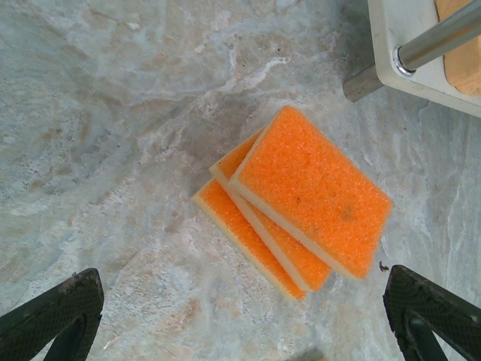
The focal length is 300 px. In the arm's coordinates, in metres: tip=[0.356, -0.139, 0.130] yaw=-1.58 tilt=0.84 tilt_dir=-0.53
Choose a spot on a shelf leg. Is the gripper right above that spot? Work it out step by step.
Shelf leg: at (443, 34)
Where the gripper would land: (157, 265)
Error right in the image ≈ 0.192 m
Error up in the image ≈ 0.176 m
Image right, in the arm's axes = (cos(yaw), sin(yaw)) = (cos(-1.58), sin(-1.58)) = (-0.009, -1.000)
Image up, in the arm's axes = (-sin(yaw), cos(yaw)) = (1.000, -0.009)
Move = error right × image right + error up × image up = 0.192 × (-0.009, -1.000) + 0.176 × (1.000, -0.009) = (0.174, -0.194) m
Goal = tip + move = (0.356, -0.139) + (0.174, -0.194) = (0.530, -0.333) m
Length of the move = √(0.174² + (-0.194)²) = 0.261 m
Lined up (within 0.02 m)? 0.261 ≥ 0.02, so no
